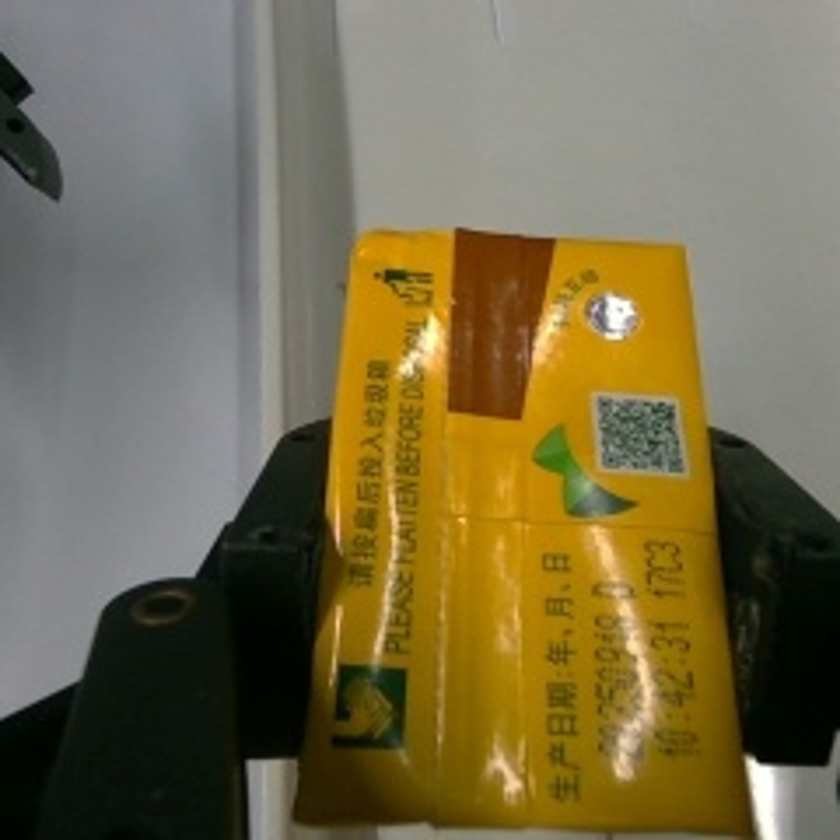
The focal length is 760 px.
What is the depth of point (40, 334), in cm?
22.6
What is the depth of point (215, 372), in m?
0.221
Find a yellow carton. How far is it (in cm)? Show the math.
Position in the image: (523, 698)
Opposite edges: (334, 525), (715, 535)
Size in pixels = sqrt((715 - 334)**2 + (535 - 525)**2) = 381 px
Actual size ~ 3.9 cm
Distance from the camera = focal length * actual size / size in pixels = 760 * 3.9 / 381 = 7.8 cm
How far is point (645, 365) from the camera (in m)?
0.084
